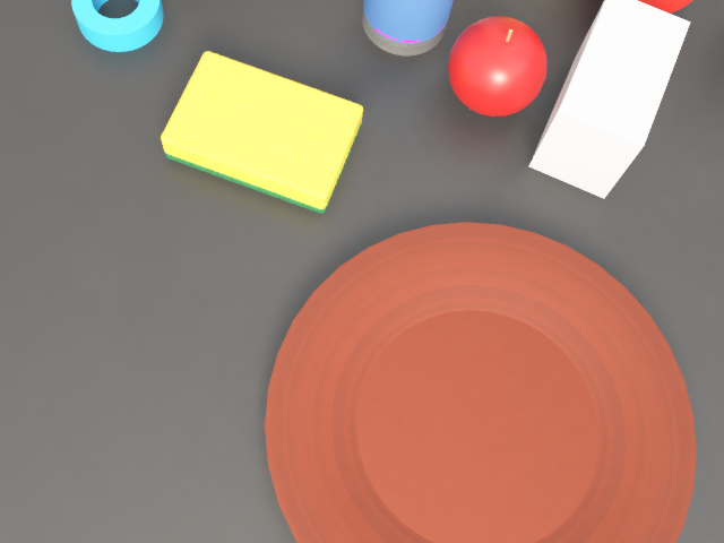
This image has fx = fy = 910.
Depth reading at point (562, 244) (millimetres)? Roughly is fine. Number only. 578
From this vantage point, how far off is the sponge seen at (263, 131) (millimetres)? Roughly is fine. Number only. 584
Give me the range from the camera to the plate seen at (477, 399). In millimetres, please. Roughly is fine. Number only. 554
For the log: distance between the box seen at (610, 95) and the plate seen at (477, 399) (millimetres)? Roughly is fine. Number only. 201
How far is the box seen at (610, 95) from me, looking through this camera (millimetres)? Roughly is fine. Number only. 553
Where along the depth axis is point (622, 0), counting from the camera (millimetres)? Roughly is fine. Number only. 579
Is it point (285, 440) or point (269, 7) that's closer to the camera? point (285, 440)
